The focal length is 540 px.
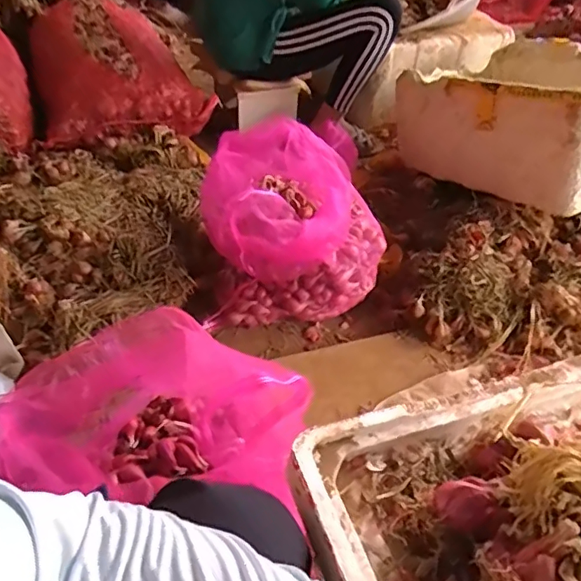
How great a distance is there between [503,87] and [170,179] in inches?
31.37

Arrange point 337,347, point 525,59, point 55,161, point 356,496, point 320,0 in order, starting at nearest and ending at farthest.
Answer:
1. point 356,496
2. point 337,347
3. point 55,161
4. point 320,0
5. point 525,59

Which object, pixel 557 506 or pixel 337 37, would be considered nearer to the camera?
pixel 557 506

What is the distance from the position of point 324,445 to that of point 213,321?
677 millimetres

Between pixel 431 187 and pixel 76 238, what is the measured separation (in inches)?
38.40

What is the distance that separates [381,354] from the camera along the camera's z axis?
3.608ft

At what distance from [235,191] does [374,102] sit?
2.458ft

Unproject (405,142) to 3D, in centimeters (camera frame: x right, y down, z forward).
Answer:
(33.3, -42.9, 155.8)

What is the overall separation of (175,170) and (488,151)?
768mm

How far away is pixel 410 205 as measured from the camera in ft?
5.004

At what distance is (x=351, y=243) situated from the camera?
1031 millimetres

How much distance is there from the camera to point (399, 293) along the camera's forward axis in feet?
3.753

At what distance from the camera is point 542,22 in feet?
7.561

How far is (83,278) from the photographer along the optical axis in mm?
1020

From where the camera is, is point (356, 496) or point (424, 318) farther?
point (424, 318)

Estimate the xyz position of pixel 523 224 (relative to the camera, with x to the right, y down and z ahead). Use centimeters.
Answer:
(56.3, -16.0, 129.5)

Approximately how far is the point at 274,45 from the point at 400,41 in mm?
407

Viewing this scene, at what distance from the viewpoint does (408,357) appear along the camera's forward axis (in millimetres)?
1098

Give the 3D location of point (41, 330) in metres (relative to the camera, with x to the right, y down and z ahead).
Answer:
(-0.450, 0.073, 0.968)

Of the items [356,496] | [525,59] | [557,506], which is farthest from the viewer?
[525,59]

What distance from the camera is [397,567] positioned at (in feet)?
1.341

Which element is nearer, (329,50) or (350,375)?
(350,375)

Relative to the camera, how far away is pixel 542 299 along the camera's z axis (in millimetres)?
1112
